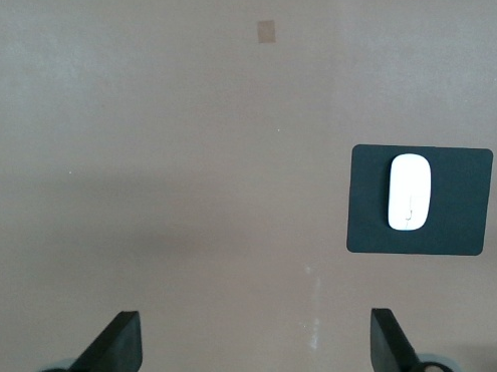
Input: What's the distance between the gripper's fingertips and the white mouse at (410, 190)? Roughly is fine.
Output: About 17 in
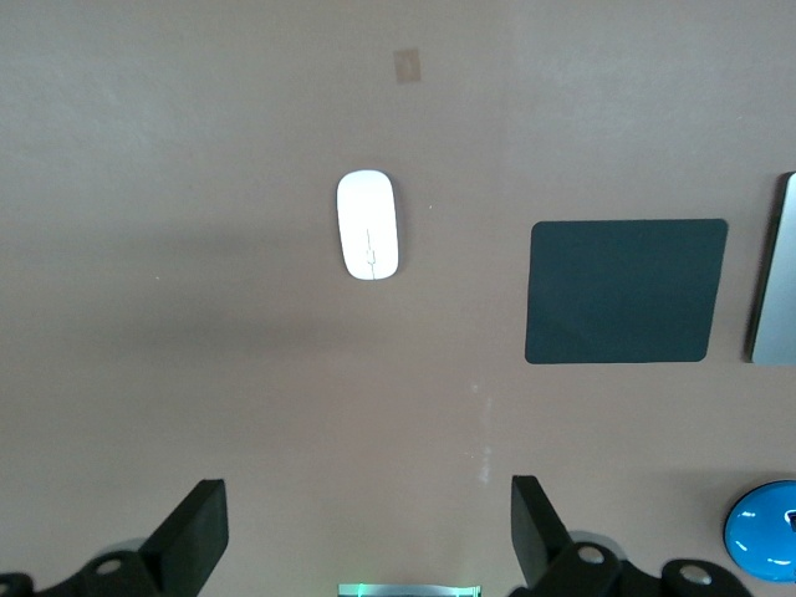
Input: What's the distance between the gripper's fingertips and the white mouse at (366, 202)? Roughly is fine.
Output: About 14 in
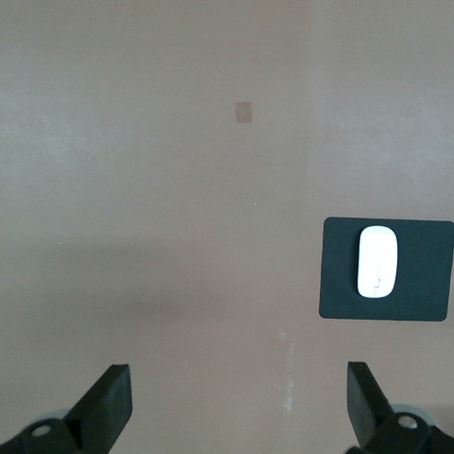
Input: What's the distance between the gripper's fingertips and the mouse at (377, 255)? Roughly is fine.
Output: About 17 in
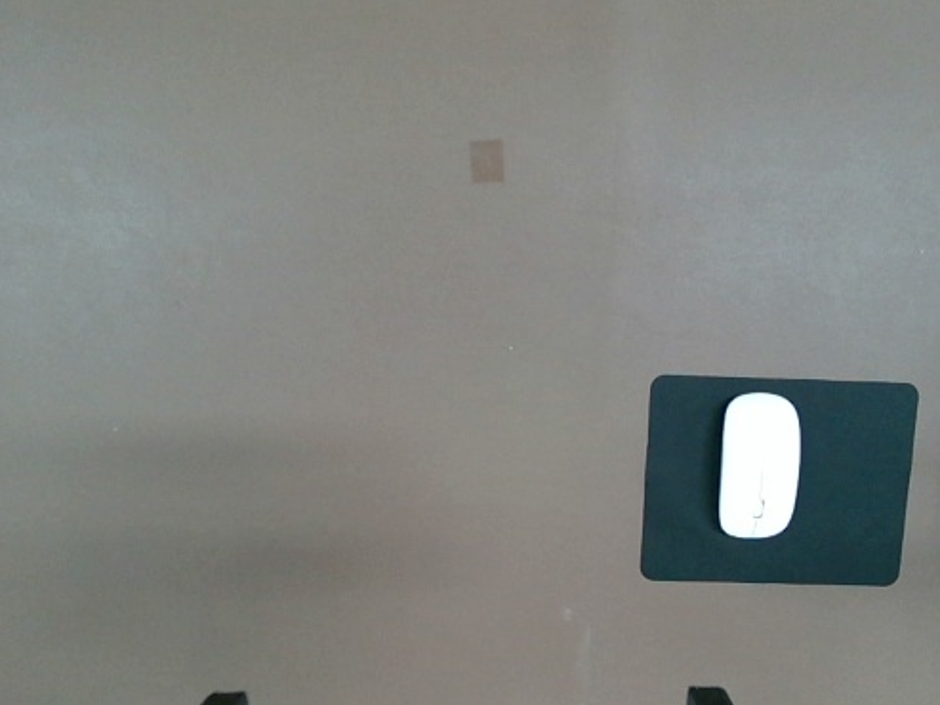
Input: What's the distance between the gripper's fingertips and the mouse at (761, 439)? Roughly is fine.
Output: About 17 in
